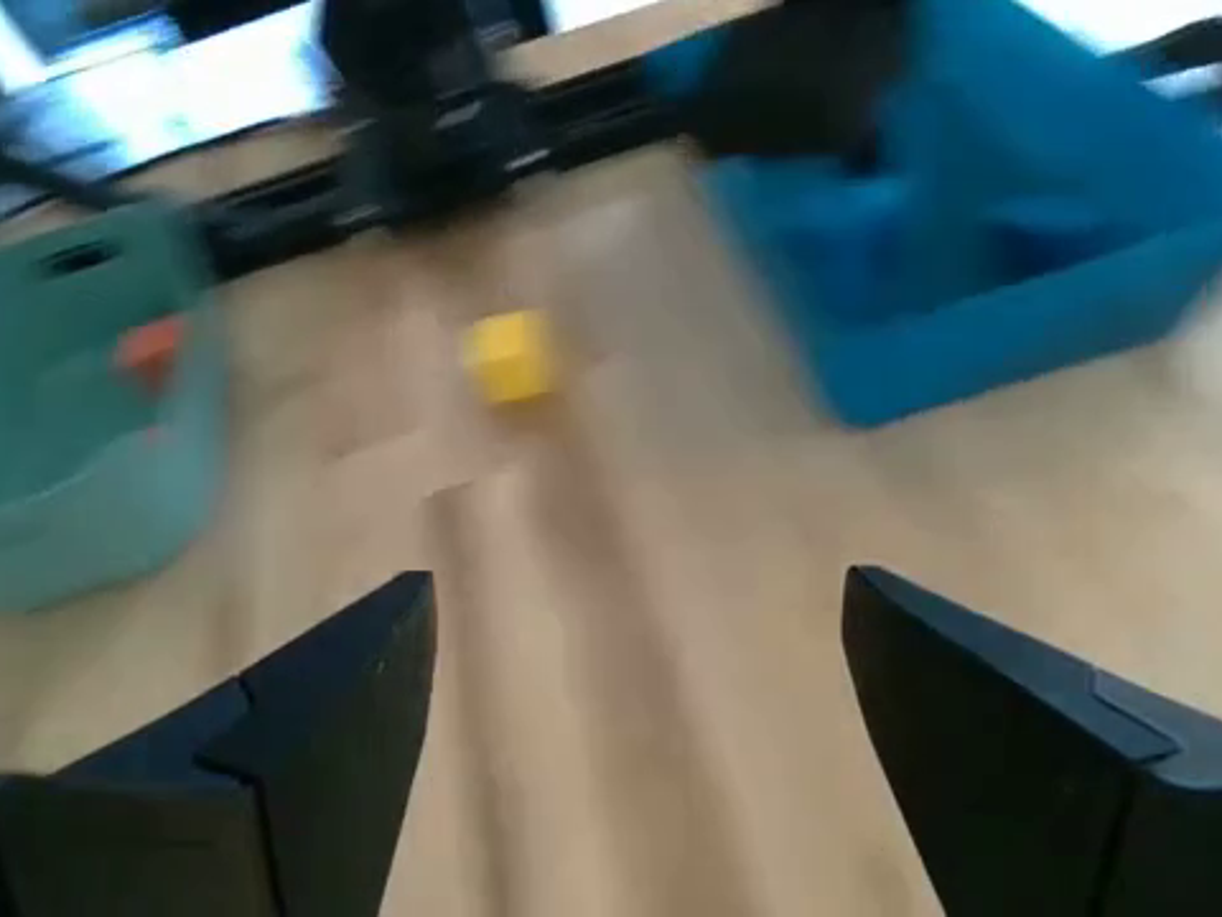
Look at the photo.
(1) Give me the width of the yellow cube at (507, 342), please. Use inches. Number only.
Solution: 1.5
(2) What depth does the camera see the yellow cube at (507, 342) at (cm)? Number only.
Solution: 39.1
